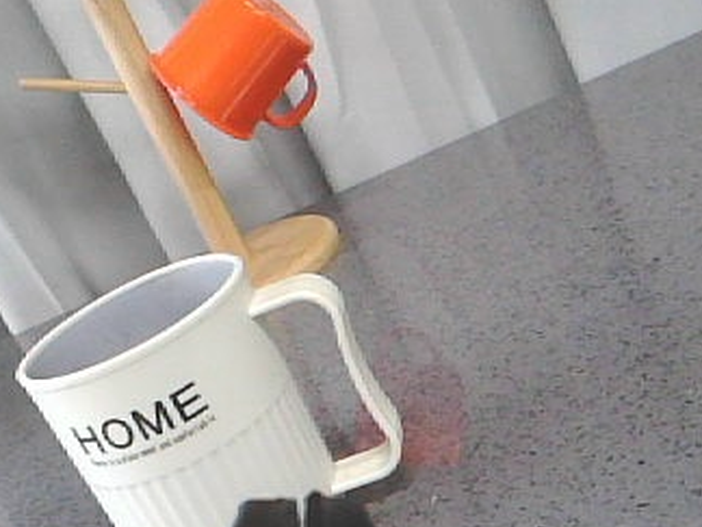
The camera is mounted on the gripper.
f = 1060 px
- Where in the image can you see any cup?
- (176, 419)
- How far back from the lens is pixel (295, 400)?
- roughly 35.4 cm
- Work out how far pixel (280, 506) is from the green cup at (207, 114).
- no green cup visible
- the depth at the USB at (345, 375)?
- not in the image
